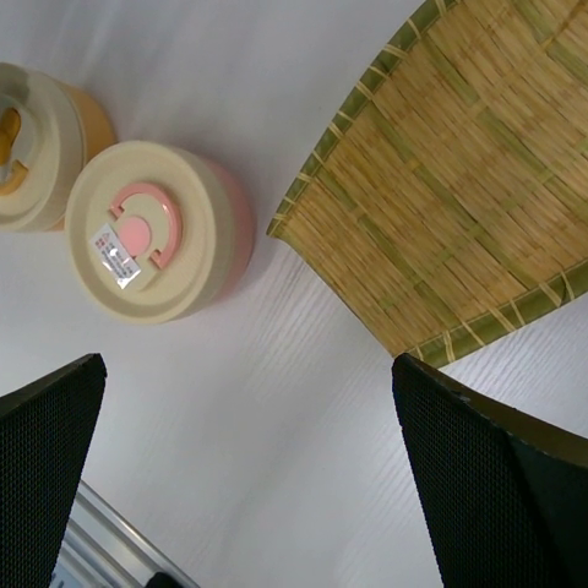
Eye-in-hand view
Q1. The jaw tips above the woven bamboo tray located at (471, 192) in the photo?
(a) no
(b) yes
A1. a

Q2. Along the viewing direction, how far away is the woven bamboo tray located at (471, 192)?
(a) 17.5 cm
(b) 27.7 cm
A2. b

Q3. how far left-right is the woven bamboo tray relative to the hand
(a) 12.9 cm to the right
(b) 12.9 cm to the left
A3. a

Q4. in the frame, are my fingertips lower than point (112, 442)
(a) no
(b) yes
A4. a

